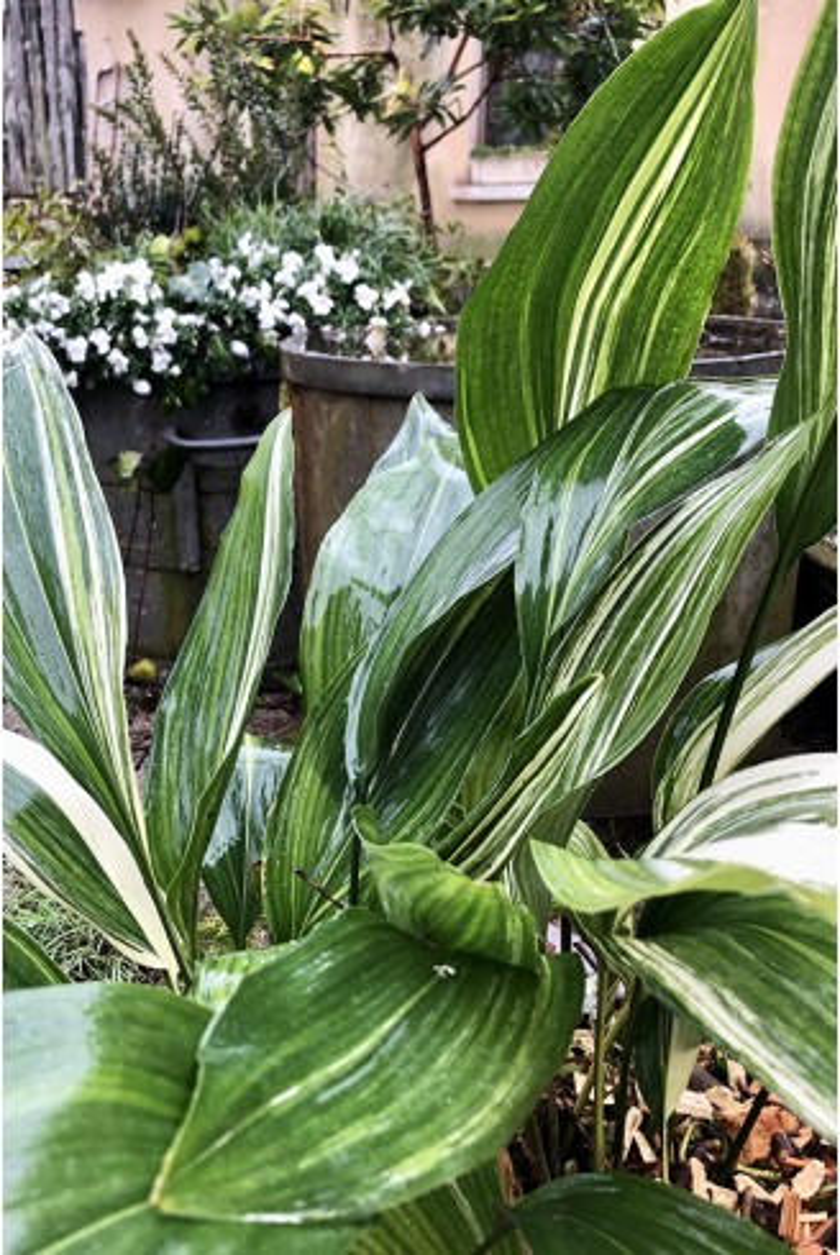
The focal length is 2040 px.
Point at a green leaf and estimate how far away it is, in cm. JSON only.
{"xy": [218, 672], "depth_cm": 133.5}
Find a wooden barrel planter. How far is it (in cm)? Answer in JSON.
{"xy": [370, 426], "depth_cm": 237.7}
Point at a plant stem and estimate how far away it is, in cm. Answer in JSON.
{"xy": [741, 672], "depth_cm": 124.9}
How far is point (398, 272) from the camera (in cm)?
317.8
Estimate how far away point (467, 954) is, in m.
1.108
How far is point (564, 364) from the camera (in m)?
1.266
